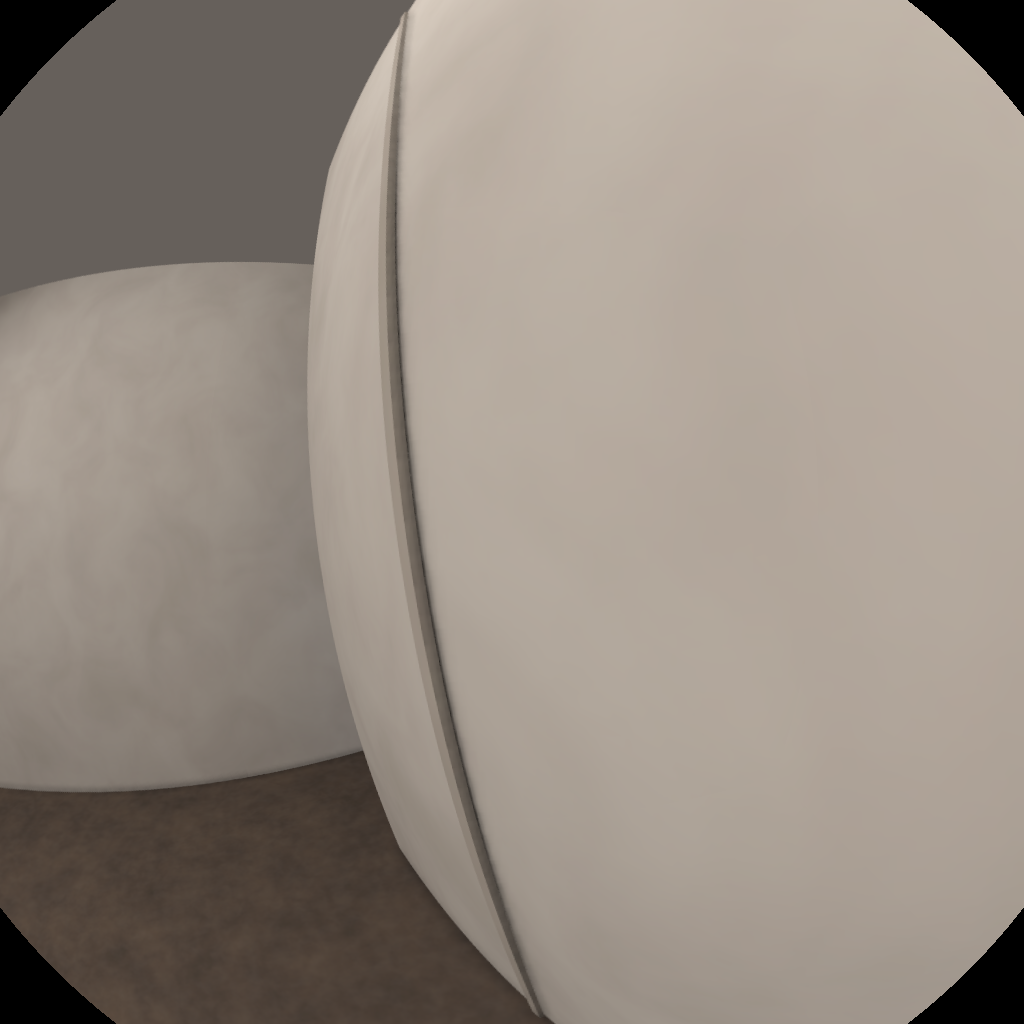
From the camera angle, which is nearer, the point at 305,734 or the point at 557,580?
the point at 557,580

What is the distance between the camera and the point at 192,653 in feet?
3.74

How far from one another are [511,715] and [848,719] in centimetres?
19.4

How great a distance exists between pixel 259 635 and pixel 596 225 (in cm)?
173.4

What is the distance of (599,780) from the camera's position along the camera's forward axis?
0.537 ft

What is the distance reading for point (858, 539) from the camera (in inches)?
2.97

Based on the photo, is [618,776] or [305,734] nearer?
[618,776]

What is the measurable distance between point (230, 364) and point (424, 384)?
5.586 ft

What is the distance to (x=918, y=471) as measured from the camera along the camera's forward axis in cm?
5.9

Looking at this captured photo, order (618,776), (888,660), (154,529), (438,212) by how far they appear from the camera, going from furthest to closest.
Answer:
1. (154,529)
2. (438,212)
3. (618,776)
4. (888,660)

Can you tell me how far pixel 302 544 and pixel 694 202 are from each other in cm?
171.1

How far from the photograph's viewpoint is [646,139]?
0.332 ft

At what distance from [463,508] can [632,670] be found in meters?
0.14

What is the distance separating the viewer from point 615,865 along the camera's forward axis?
0.504 ft

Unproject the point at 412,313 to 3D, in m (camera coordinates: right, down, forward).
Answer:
(-0.084, -0.167, 0.292)

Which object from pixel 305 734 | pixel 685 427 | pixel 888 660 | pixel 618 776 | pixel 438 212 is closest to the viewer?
pixel 888 660

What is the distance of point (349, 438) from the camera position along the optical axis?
1.620ft

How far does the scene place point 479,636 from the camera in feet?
0.81

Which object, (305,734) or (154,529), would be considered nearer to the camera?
(154,529)

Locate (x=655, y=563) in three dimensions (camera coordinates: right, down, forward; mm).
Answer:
(52, 19, 134)

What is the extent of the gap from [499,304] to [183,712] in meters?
1.87

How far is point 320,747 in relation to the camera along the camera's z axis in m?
1.38

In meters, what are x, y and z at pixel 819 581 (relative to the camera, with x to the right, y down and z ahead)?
(0.087, 0.020, 0.085)
